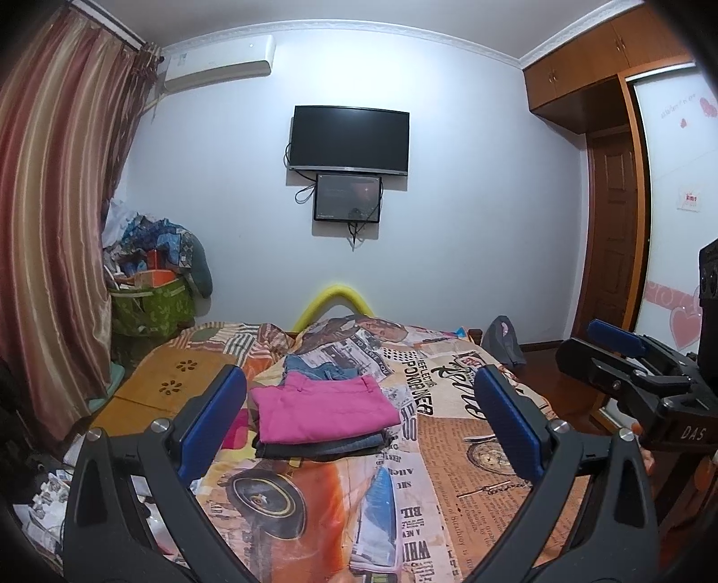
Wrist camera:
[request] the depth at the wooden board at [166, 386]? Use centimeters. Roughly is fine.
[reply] Approx. 63 centimeters.
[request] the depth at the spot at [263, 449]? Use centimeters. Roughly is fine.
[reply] Approx. 44 centimeters.
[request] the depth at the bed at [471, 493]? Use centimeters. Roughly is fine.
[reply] Approx. 30 centimeters.
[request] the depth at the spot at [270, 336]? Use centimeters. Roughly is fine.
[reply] Approx. 112 centimeters.
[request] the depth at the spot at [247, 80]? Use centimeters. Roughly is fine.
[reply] Approx. 137 centimeters.
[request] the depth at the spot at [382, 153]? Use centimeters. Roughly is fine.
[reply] Approx. 152 centimeters.
